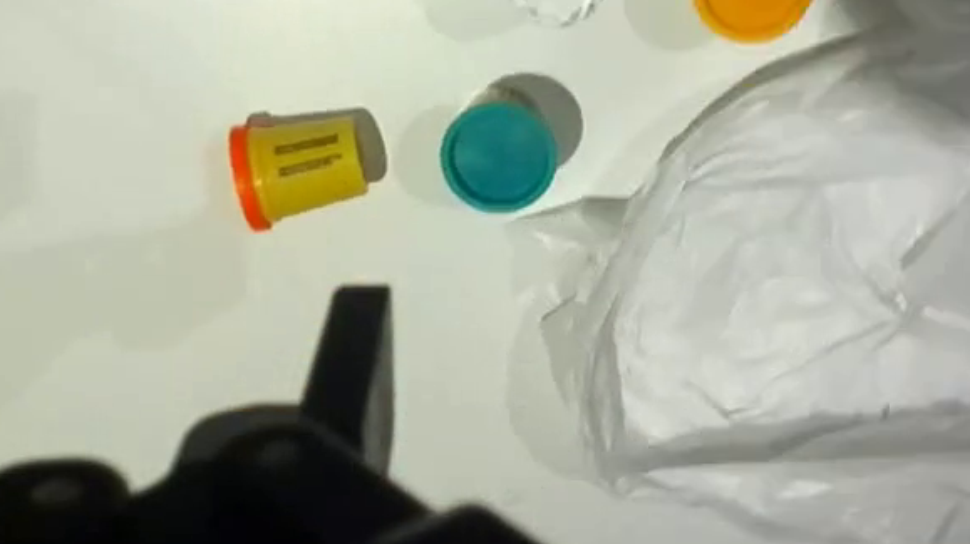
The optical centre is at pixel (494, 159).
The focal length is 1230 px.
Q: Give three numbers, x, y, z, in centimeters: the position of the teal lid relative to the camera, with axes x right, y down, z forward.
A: (0.2, -0.8, 53.3)
